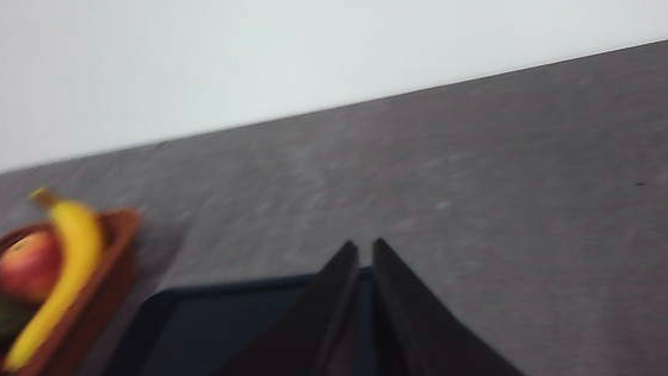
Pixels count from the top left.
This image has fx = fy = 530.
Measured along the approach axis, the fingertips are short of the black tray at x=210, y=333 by 28.0 cm.
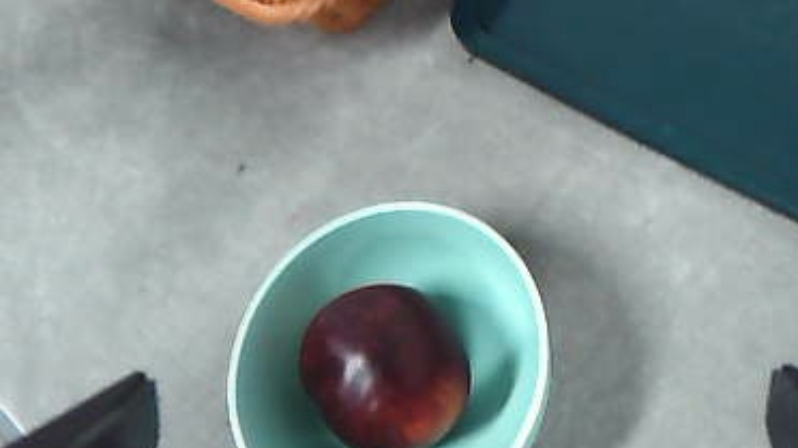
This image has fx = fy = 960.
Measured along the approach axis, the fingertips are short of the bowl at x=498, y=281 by 22.9 cm.
